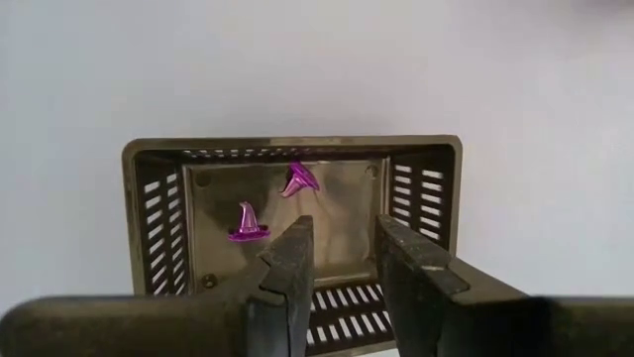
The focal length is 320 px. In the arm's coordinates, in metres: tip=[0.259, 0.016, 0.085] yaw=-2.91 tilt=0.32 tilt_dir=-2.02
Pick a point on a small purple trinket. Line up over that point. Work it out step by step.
Small purple trinket: pixel (252, 232)
Going straight down, the gripper lands at: (305, 192)
Error right in the image ≈ -0.032 m
Error up in the image ≈ -0.022 m
Image right, in the arm's axes = (cos(yaw), sin(yaw)) = (cos(-2.91), sin(-2.91)) = (-0.973, -0.230)
Image up, in the arm's axes = (-sin(yaw), cos(yaw)) = (0.230, -0.973)
Move = error right * image right + error up * image up = -0.032 * (-0.973, -0.230) + (-0.022) * (0.230, -0.973) = (0.026, 0.029) m
Goal = tip + move = (0.259, 0.016) + (0.026, 0.029) = (0.285, 0.045) m
Distance to move = sqrt(0.026^2 + 0.029^2) = 0.039 m
Lined up already (within 0.02 m)? 0.039 >= 0.02, so no
